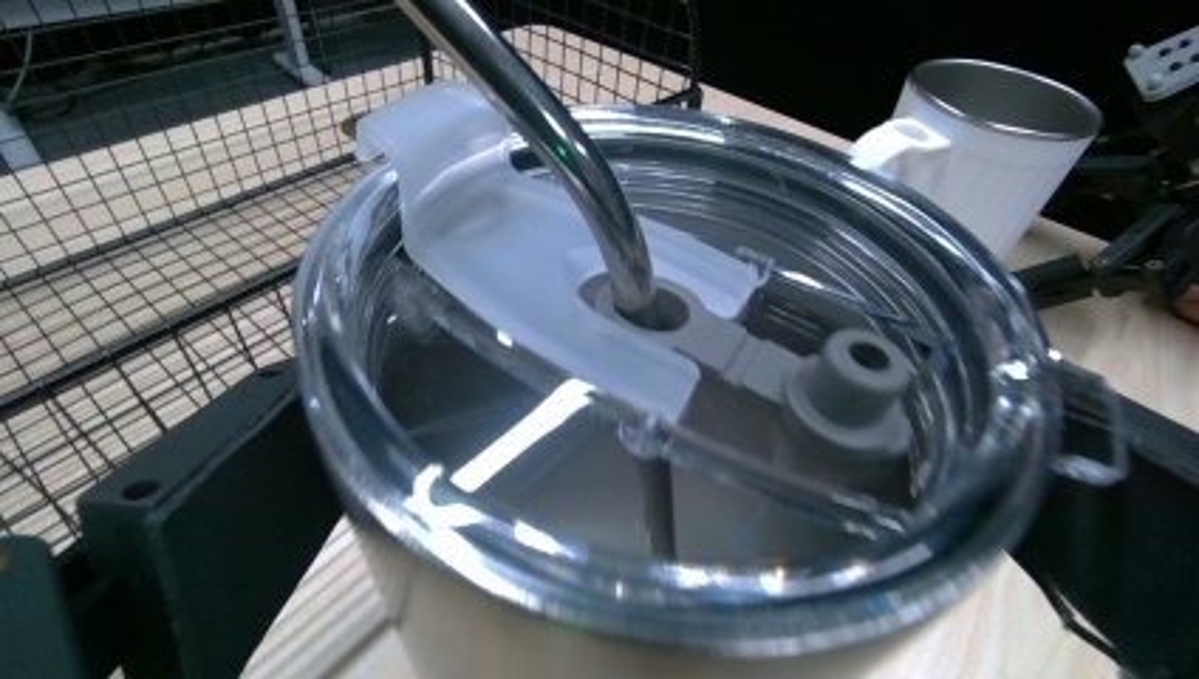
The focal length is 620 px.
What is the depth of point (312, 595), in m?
0.203
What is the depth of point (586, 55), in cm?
54.7
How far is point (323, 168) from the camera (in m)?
0.380
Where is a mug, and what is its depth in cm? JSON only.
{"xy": [985, 137], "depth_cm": 27.1}
